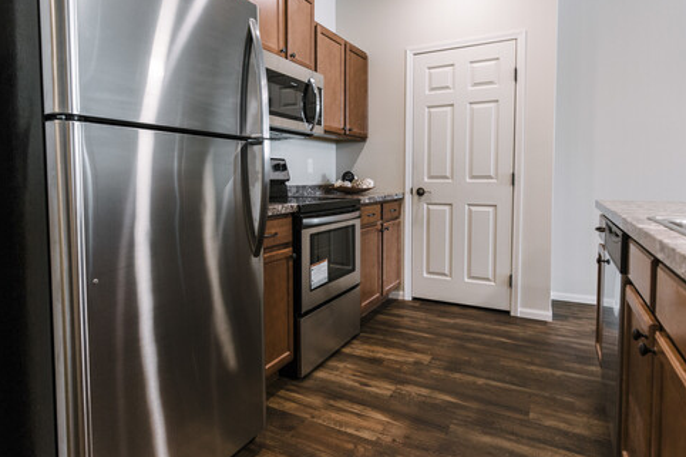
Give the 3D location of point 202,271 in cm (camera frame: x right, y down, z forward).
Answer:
(-44, 13, 129)

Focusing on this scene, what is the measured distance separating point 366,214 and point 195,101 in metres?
1.87

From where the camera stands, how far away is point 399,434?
1794 millimetres

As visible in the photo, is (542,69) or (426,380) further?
(542,69)

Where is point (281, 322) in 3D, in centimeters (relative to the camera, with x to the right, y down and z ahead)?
(-31, 45, 205)

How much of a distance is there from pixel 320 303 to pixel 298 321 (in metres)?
0.22

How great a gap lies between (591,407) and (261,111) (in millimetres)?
1932

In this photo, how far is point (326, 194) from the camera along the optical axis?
348 centimetres

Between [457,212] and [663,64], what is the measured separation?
184cm

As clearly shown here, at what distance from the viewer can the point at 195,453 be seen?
1.33 metres

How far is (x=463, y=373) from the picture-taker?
234cm

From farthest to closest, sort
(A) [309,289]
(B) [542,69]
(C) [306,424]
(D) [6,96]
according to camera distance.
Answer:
1. (B) [542,69]
2. (A) [309,289]
3. (C) [306,424]
4. (D) [6,96]

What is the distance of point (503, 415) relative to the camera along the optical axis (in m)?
1.96

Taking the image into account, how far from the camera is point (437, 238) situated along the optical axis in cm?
352

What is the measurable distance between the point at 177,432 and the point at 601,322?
1885 millimetres

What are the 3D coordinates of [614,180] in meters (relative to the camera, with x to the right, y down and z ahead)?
(2.10, -0.39, 3.45)

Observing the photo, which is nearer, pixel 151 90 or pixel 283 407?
pixel 151 90

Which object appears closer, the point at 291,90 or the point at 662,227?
the point at 662,227

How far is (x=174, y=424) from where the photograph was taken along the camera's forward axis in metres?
1.24

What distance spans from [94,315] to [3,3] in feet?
2.60

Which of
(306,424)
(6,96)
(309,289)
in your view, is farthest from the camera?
(309,289)

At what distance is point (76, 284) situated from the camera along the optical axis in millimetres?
938

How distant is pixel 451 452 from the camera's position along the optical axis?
1701 millimetres
